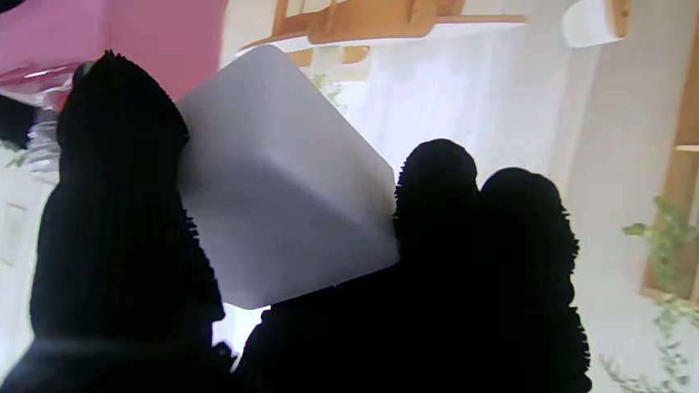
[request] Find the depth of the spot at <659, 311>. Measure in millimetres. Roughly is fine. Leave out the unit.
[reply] 337
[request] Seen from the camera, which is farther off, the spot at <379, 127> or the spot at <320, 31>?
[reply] spot at <320, 31>
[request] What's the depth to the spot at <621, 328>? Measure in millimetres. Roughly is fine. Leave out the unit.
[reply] 350
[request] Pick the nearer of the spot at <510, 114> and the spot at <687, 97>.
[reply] spot at <687, 97>
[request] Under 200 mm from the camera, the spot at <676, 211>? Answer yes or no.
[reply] No.
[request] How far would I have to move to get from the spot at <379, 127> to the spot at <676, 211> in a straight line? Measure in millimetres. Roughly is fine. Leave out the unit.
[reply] 275
